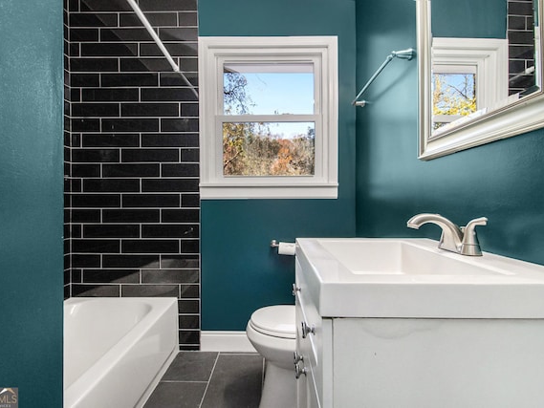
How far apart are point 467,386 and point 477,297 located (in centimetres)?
15

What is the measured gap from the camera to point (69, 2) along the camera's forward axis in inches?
79.7

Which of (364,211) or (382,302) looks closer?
(382,302)

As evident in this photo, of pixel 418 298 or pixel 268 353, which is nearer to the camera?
pixel 418 298

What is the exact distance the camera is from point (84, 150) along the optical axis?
207cm

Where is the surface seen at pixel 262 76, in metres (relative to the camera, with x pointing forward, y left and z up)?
(2.16, 0.07, 0.92)

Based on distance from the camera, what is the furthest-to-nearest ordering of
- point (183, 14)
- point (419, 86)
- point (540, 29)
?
point (183, 14)
point (419, 86)
point (540, 29)

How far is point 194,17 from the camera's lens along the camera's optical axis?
206cm

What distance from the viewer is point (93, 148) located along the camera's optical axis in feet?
6.81

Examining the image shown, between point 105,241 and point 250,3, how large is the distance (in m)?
1.96

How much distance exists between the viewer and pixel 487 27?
0.86 m

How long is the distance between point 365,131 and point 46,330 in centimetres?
185

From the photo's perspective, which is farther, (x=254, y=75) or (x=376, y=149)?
(x=254, y=75)

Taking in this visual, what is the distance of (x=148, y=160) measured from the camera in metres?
2.09

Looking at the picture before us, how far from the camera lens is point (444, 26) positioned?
1059 mm

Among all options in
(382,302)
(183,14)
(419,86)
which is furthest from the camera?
(183,14)

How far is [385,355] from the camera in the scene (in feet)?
1.68

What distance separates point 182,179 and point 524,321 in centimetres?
195

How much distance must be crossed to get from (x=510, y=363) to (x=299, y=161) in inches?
69.1

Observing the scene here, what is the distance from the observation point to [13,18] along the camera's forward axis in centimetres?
59

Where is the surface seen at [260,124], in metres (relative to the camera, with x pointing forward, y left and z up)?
(2.14, 0.08, 0.57)

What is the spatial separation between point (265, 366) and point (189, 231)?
3.33 ft

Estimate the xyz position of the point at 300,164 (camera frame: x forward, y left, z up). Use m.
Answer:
(2.15, -0.21, 0.28)
